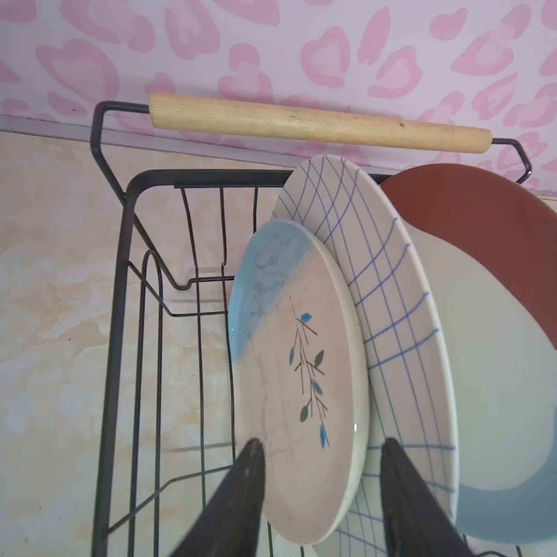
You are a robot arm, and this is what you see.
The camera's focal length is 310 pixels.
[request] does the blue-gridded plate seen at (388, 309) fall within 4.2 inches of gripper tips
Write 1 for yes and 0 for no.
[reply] 1
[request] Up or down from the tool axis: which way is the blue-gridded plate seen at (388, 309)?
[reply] In the gripper frame, the vertical direction toward the blue-gridded plate seen at (388, 309) is up.
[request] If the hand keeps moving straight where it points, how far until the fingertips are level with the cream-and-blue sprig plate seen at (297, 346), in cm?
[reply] I'd say 9.4 centimetres.
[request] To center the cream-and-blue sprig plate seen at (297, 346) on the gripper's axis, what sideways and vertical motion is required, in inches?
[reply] Go 0.5 inches to the left and 1.3 inches down.
